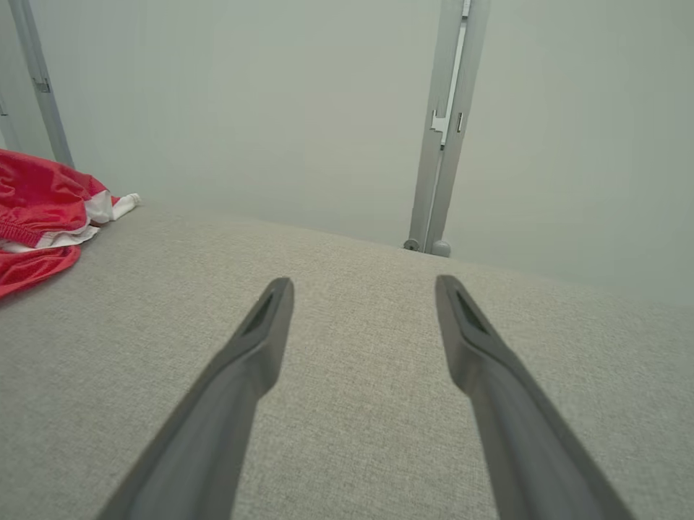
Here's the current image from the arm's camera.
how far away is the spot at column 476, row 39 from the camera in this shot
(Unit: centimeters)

approximately 59.2 cm

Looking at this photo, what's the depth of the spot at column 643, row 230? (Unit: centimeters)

approximately 63.3 cm

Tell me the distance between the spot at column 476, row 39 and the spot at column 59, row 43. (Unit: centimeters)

approximately 95.7 cm

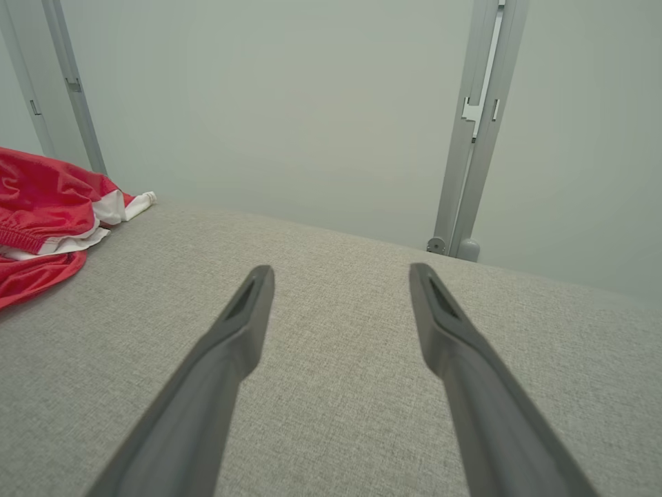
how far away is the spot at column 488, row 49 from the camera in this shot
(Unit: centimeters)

approximately 52.9 cm

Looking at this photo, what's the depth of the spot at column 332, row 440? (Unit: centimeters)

approximately 18.5 cm

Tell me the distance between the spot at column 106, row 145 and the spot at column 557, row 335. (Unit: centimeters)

approximately 113.7 cm

